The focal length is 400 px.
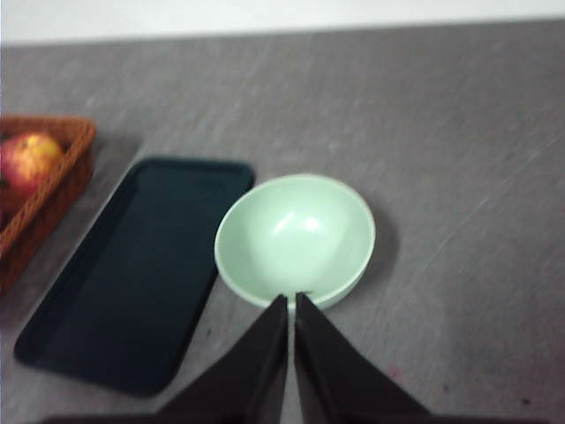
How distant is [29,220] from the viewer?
1.315ft

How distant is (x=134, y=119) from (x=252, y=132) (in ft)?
0.62

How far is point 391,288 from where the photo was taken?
35.2cm

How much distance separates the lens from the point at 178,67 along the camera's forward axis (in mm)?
657

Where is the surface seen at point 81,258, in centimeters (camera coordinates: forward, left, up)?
(42.8, 22.2, -5.1)

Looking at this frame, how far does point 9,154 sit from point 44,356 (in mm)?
234

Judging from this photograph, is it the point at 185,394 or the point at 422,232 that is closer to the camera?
the point at 185,394

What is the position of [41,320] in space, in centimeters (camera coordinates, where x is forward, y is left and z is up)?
(38.7, 24.0, -10.5)

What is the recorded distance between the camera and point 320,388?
0.07 metres

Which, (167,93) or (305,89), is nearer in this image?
(305,89)

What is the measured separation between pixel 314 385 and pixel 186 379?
286 mm

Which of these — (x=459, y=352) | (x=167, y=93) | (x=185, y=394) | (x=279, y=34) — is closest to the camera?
(x=185, y=394)

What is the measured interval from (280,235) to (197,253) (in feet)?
0.28

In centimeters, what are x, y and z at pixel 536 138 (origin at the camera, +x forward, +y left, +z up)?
(43.0, -26.4, 7.8)

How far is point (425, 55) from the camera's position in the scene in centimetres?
56.1

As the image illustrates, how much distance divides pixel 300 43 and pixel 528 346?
0.53m

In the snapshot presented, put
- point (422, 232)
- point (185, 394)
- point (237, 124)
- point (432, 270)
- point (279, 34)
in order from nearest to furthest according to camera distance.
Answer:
1. point (185, 394)
2. point (432, 270)
3. point (422, 232)
4. point (237, 124)
5. point (279, 34)

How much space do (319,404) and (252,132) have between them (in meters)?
0.46

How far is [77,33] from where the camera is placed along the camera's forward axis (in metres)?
0.79

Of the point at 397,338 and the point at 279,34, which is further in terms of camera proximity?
the point at 279,34

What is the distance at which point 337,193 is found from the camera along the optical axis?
1.215 feet

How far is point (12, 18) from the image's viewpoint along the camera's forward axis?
0.80 m

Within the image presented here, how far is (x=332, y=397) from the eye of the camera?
0.233 ft
